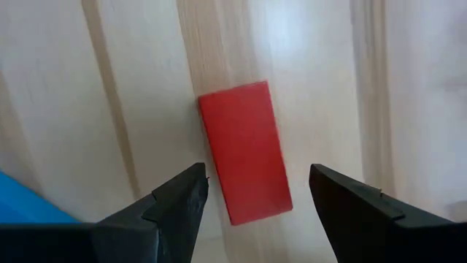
Q: To get the red block at pixel (237, 113) straight ahead of the gripper, up or down in its camera view?
A: Up
Q: How far to the side of the end effector does the red block at pixel (237, 113) lie?
A: Left: 1.1 cm
Q: How far into the scene is the red block at pixel (237, 113), counting from the camera?
A: 9.6 cm
